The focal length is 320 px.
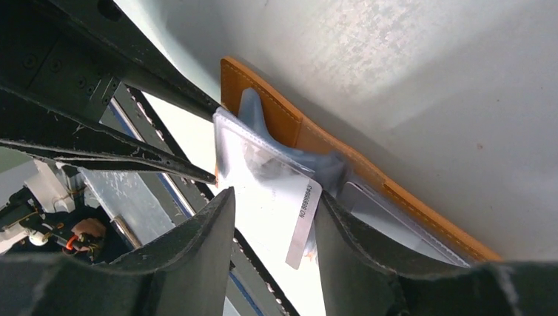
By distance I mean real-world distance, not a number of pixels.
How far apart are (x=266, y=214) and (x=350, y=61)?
0.286 feet

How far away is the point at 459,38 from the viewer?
0.295 ft

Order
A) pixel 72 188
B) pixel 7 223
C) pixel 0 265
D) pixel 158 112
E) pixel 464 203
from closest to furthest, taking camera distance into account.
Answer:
pixel 0 265 → pixel 464 203 → pixel 158 112 → pixel 72 188 → pixel 7 223

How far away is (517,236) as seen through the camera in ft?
0.351

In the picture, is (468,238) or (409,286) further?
(468,238)

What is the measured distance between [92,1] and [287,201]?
115 millimetres

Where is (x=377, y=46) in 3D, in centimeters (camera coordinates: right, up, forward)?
(3.3, 3.7, 10.7)

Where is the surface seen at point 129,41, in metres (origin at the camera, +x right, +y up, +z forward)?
(-0.063, 0.049, 0.134)

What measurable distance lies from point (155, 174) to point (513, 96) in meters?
0.308

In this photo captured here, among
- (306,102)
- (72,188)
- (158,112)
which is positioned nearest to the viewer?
(306,102)

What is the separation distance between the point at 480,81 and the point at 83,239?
102.9cm

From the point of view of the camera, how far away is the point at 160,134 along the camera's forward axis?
27.2 centimetres

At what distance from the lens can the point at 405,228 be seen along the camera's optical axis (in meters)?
0.126

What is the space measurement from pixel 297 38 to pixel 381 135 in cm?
5.0

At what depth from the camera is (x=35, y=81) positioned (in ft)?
0.451

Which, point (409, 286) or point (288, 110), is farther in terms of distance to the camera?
point (288, 110)

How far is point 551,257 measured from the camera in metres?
0.103

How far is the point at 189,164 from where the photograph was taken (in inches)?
6.18

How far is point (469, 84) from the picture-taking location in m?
0.094

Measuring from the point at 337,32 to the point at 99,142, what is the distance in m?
0.106

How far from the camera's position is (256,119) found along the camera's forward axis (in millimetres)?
149

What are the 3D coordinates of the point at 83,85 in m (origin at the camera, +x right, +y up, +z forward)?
(-0.100, 0.037, 0.162)

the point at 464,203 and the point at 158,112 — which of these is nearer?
the point at 464,203
